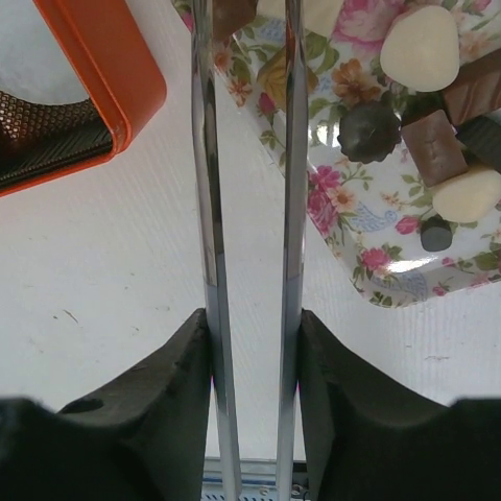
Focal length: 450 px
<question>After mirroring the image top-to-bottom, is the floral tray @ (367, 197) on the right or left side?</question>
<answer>Right.</answer>
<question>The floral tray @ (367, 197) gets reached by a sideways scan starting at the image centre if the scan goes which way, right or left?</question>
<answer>Right.</answer>
